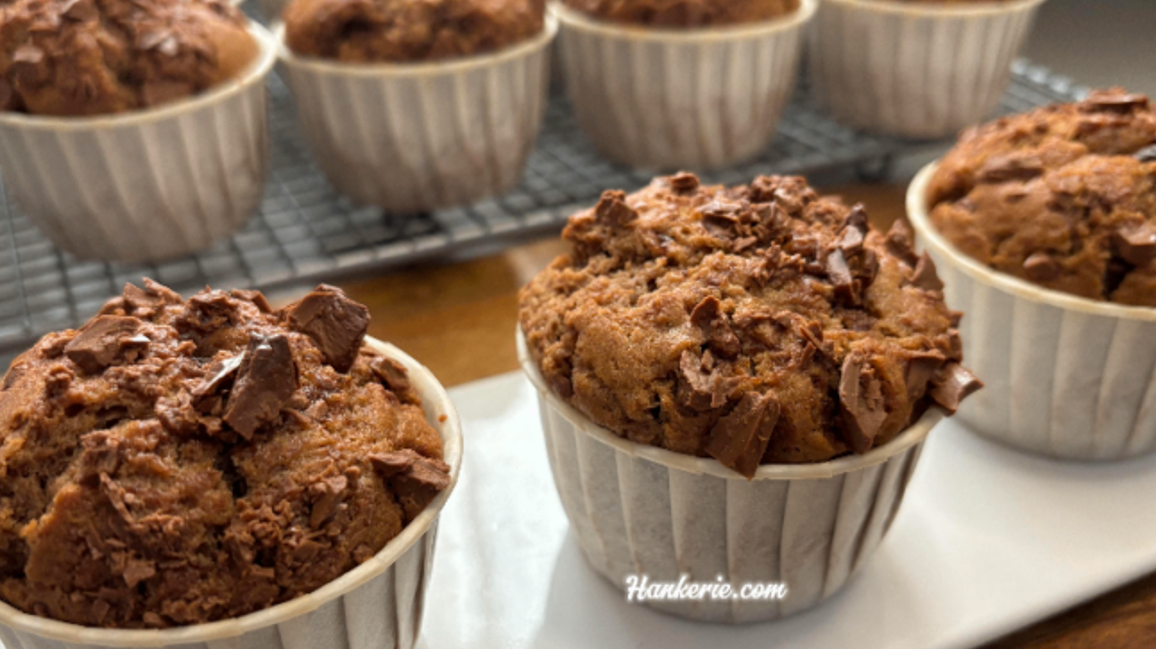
Guess how far pixel [691, 510] is from the lens. [metres]
0.19 meters.
Which is farther away in this picture, the shiny chocolate flake seen at [262, 385] or pixel [550, 533]?
Pixel [550, 533].
Looking at this photo, is pixel [24, 170] or pixel [365, 403] farther from where the picture was taken?
Pixel [24, 170].
